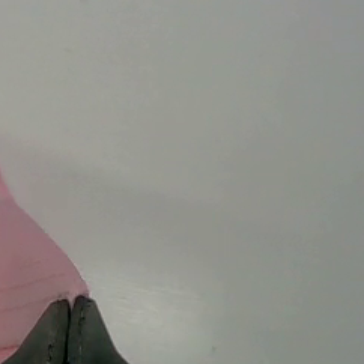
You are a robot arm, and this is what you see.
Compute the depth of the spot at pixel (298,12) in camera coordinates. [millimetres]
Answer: 588 millimetres
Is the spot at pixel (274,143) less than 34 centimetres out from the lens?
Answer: nope
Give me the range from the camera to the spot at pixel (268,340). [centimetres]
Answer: 48.9 centimetres
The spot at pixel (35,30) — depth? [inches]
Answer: 19.5 inches
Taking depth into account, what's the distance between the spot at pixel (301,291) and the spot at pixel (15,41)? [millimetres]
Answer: 315 millimetres
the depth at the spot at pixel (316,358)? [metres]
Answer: 0.499 metres
